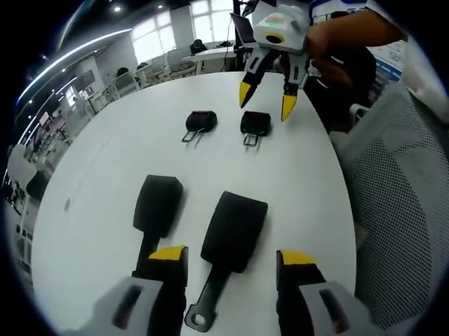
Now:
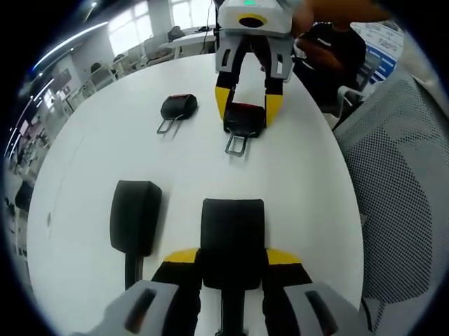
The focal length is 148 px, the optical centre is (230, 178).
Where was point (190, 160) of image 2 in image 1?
[209, 165]
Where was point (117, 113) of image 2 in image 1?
[144, 120]
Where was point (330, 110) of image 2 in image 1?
[341, 128]
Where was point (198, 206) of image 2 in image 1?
[212, 201]
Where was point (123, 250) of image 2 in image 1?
[143, 230]
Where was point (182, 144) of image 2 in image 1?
[202, 152]
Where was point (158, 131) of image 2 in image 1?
[183, 140]
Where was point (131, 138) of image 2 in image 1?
[158, 143]
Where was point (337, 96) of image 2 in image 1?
[349, 114]
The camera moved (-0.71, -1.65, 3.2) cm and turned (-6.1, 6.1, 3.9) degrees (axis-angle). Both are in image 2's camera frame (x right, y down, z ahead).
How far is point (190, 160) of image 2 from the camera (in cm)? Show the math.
Match in image 1: (209, 165)
Lens distortion: small
Corrected for the turn = (209, 165) rotated by (6.1, -6.1, -3.9) degrees = (191, 151)
Disparity in y = 151 - 160 = -9 px, too small to triangulate
Estimated depth ≈ 16.5 cm
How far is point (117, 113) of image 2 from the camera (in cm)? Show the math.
Match in image 1: (144, 120)
Lens distortion: too large to triangulate
Estimated depth ≈ 24.1 cm
